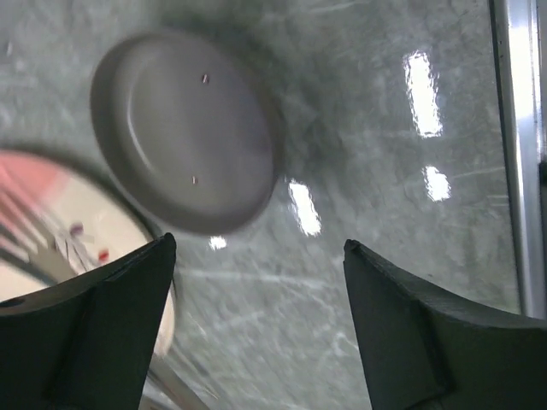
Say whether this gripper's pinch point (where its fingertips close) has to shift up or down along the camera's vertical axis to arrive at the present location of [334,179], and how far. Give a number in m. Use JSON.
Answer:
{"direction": "up", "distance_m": 0.034}

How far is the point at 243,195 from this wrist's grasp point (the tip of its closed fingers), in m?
0.07

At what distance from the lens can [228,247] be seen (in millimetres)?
231

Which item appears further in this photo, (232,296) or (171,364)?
(171,364)

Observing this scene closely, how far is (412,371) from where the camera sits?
3.07 inches

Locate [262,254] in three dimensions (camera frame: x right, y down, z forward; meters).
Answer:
(-0.007, 0.032, 0.229)

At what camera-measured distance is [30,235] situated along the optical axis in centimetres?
24.5

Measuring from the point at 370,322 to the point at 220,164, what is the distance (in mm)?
134

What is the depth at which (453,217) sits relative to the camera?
0.20 meters

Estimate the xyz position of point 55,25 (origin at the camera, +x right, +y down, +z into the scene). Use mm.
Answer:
(-125, -105, 190)

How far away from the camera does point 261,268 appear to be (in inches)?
9.21

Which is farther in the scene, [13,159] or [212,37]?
[13,159]

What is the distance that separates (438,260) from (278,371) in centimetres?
15.4

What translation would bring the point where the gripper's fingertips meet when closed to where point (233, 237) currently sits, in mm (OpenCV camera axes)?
(-20, 3, 78)

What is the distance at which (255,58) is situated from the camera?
0.593 feet

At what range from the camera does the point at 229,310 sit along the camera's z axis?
254mm

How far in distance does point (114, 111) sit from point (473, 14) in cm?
19.8

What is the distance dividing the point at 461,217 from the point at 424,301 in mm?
140

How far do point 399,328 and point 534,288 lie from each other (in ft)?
0.59

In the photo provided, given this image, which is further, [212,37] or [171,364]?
[171,364]

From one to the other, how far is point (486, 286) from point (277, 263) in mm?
136

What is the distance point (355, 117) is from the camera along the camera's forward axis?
7.27 inches

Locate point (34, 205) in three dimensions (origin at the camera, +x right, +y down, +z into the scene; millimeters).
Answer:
(-168, -1, 234)

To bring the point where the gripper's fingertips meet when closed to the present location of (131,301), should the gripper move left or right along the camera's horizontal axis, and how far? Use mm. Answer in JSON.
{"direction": "left", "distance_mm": 38}

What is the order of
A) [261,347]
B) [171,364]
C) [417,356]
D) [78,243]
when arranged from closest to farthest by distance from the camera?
[417,356] < [78,243] < [261,347] < [171,364]

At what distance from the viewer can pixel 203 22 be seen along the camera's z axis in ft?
0.58

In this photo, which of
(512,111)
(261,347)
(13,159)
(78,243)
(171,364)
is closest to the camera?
(512,111)
